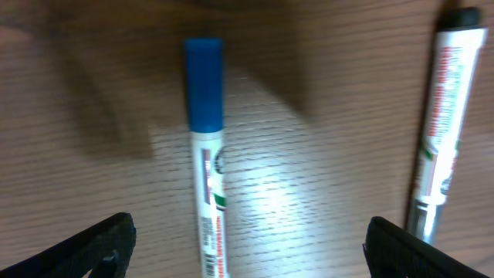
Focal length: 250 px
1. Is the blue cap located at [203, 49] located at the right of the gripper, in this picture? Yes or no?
no
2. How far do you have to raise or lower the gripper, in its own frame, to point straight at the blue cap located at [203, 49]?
up: 2.4 inches
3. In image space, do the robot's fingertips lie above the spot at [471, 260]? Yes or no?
yes
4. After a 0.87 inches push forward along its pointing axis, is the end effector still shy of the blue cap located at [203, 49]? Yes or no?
yes
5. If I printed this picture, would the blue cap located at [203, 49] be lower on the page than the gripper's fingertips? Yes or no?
no
